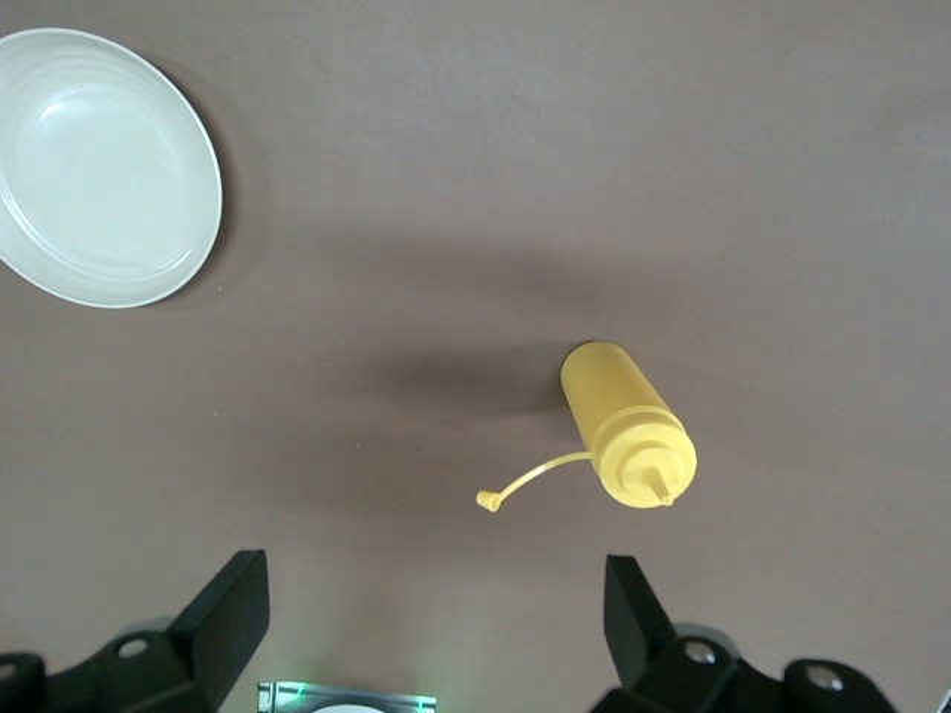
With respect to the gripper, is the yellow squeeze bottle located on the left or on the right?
Right
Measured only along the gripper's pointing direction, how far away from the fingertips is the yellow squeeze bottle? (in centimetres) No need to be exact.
18 centimetres
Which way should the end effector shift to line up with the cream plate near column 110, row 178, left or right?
Left
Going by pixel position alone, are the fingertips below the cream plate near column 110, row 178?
Yes
